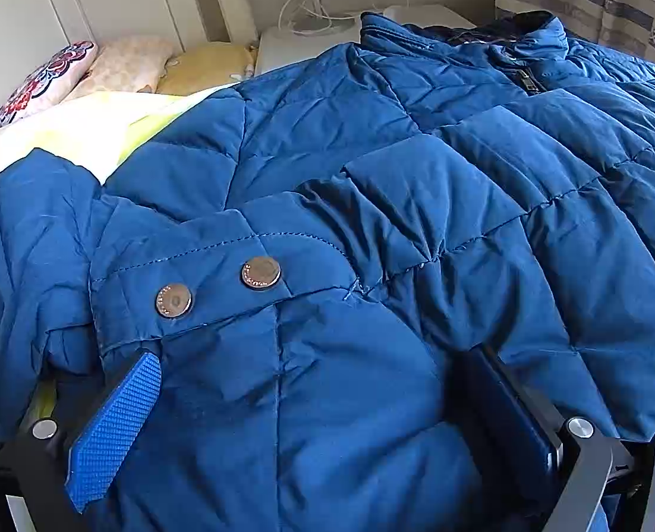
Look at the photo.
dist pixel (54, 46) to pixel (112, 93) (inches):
31.2
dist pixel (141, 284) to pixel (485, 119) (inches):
6.4
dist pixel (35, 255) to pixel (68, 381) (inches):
2.1
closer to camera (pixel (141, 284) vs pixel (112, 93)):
pixel (141, 284)
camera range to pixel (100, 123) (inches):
10.8
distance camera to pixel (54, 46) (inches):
26.6
